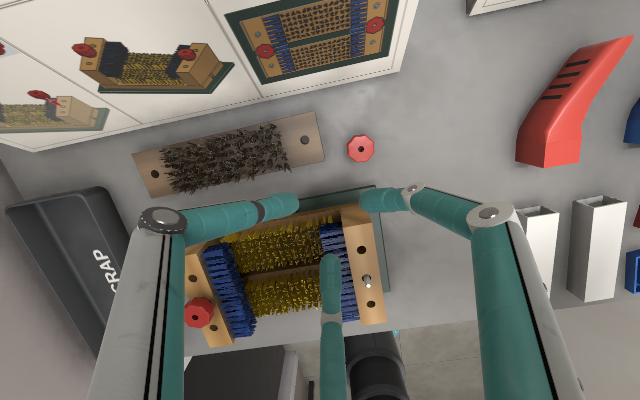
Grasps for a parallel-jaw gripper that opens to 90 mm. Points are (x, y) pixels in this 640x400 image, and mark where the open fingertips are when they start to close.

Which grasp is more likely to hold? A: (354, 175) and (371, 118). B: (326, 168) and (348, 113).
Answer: A

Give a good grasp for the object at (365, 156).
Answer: [[343, 163], [376, 129]]

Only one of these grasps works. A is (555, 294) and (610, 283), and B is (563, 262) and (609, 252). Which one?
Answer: B

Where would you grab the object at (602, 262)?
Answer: [[553, 246], [624, 233]]

